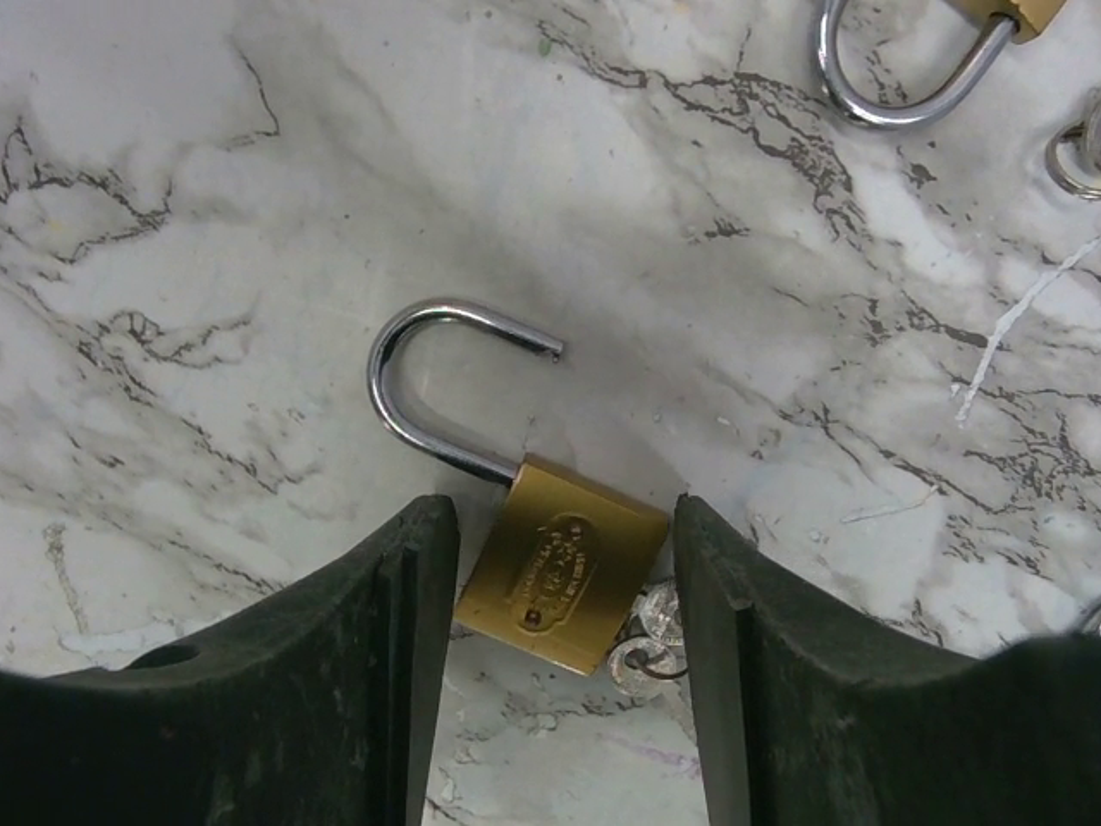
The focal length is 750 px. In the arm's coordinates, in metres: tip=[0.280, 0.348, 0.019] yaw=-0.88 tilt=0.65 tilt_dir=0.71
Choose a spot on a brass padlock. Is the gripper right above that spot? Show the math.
Brass padlock: at (561, 582)
Where the gripper would land: (562, 512)
Gap right in the picture ≈ 0.000 m
Gap up in the picture ≈ -0.011 m
Picture right, in the arm's axes = (cos(yaw), sin(yaw)) = (cos(-0.88), sin(-0.88)) = (0.637, -0.771)
Picture up, in the arm's axes = (-sin(yaw), cos(yaw)) = (0.771, 0.637)
Move = gap right * picture right + gap up * picture up = 0.000 * (0.637, -0.771) + (-0.011) * (0.771, 0.637) = (-0.008, -0.007) m
Goal = tip + move = (0.280, 0.348) + (-0.008, -0.007) = (0.272, 0.341) m
Distance to move = sqrt((-0.008)^2 + (-0.007)^2) = 0.011 m
Lined up (within 0.02 m)? 0.011 < 0.02, so yes
